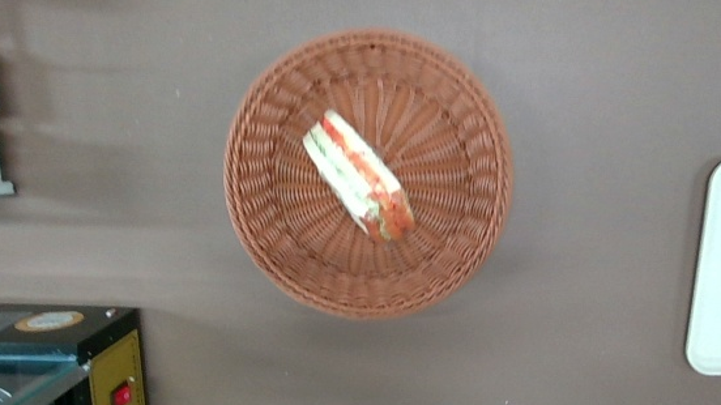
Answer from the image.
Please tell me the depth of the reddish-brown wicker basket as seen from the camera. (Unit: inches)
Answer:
It's about 21.9 inches away.
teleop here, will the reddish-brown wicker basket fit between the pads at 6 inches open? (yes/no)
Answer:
no
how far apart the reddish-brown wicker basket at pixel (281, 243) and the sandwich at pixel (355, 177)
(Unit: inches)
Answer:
It's about 5.6 inches.
